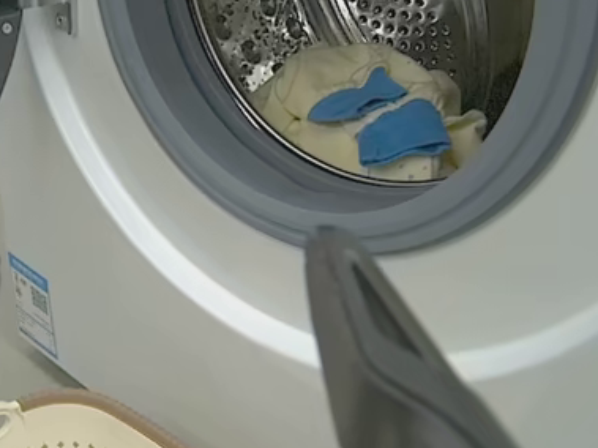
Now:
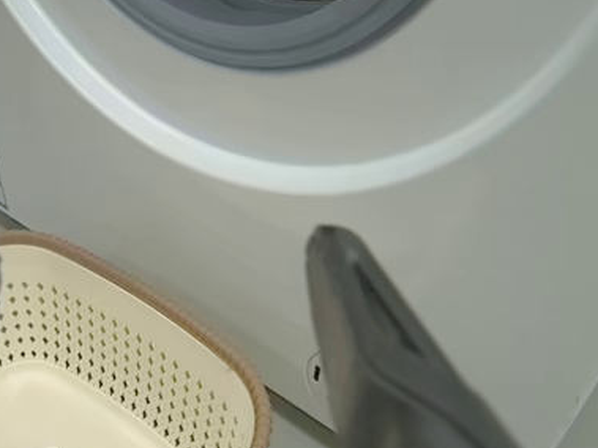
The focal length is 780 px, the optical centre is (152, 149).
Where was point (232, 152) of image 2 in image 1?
[298, 329]
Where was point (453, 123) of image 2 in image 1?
[532, 326]
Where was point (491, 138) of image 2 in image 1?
[574, 347]
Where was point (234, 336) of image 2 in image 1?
out of view
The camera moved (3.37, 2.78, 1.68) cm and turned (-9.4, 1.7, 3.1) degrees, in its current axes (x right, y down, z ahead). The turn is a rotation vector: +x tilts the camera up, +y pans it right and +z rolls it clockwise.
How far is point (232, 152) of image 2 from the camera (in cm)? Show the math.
In image 1: (298, 329)
Lens distortion: small
With the camera's turn undone = (298, 329) rotated by (9.4, -1.7, -3.1) degrees = (277, 190)
Parallax in x = 277 - 232 = 45 px
Pixels from centre = 277 - 152 = 125 px
Depth = (focal length * move right - pixels from centre * move ahead) / parallax = (780 * 3.37 - 125 * 1.68) / 45 = (2628.6 - 210) / 45 = 2418.6 / 45 = 53.7 cm
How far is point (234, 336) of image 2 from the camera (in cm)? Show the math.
In image 1: out of view, so can't triangulate
Depth: about 62.0 cm
